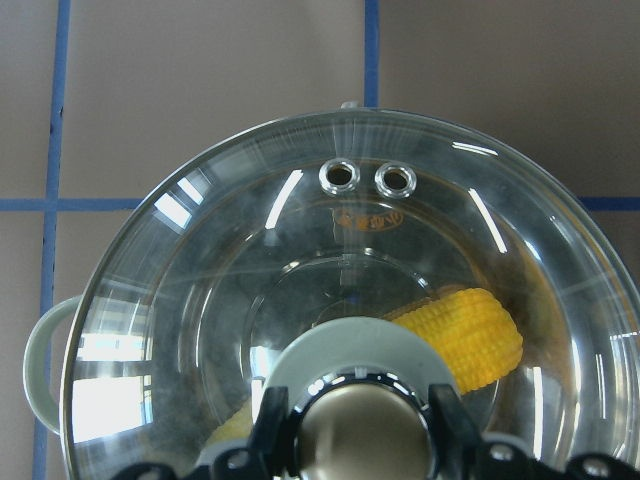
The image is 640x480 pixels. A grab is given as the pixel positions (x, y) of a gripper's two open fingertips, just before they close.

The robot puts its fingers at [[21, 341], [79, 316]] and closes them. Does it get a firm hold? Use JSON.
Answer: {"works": true}

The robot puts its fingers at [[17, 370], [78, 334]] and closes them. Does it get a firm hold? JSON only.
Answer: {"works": true}

